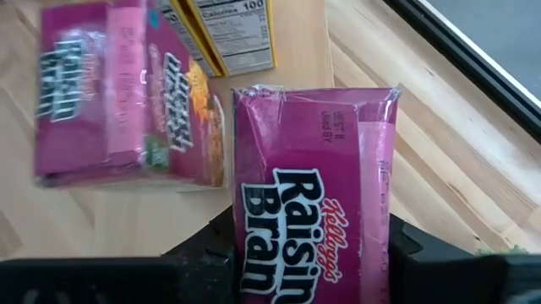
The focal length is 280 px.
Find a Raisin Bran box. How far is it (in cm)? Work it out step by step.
Pixel: (314, 135)
Endpoints: (235, 195), (387, 196)
Apparent span = sqrt((387 - 235)^2 + (196 - 195)^2) = 152 px
Actual span: about 3.6 cm
Depth = focal length * actual span / apparent span = 280 * 3.6 / 152 = 6.6 cm
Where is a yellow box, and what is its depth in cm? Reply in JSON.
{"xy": [233, 20], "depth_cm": 15.4}
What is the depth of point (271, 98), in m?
0.067
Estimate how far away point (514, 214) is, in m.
0.335
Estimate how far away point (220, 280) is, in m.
0.052
